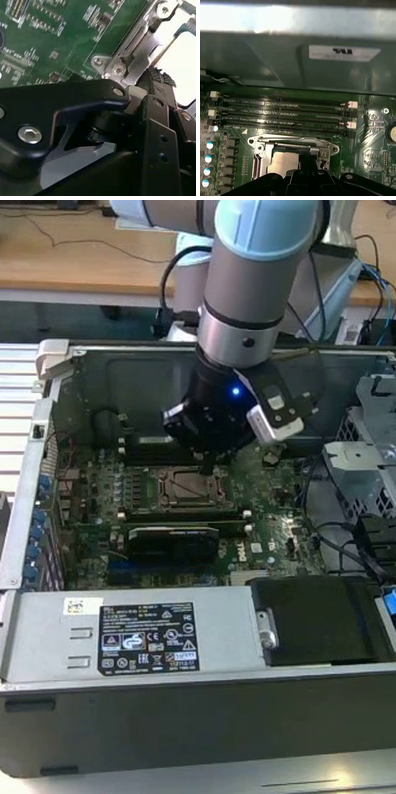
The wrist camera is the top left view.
Please report the distance between the lens and the cpu cover at pixel (155, 14). approx. 14.3 centimeters
How much more depth does the spot at pixel (15, 21) have than the spot at pixel (56, 98)? approx. 6.9 centimeters
So how far away from us is the spot at pixel (100, 175) in this picture? approx. 7.4 centimeters
